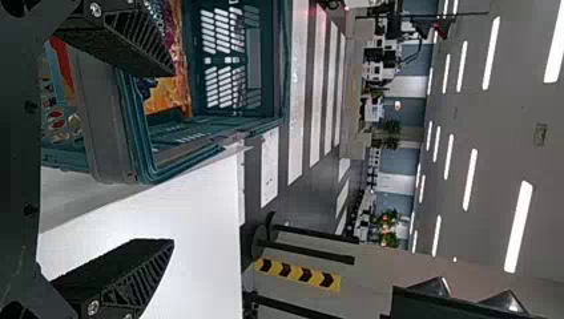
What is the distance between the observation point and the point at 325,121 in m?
4.91

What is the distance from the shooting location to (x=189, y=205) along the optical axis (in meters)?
0.51

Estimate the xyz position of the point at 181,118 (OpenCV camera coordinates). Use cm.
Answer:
(-15.2, -5.9, 43.5)

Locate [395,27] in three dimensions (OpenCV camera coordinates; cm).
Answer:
(353.2, -408.1, 891.2)

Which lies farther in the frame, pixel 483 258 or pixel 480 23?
pixel 480 23

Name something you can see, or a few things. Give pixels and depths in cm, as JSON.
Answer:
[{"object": "crate", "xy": [142, 157], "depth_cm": 19.7}]

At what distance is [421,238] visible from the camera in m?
10.94

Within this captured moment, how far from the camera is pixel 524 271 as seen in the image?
10.741 ft

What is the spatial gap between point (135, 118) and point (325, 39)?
4.57 metres

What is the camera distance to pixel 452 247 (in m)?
6.45

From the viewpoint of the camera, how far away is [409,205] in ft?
46.05

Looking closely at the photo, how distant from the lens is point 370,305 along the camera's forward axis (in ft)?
7.70

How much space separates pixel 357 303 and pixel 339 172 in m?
4.76

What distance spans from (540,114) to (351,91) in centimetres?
404.1

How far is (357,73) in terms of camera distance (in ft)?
23.62

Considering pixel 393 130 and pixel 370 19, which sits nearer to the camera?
pixel 370 19

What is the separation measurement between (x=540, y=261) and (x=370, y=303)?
82.12 inches
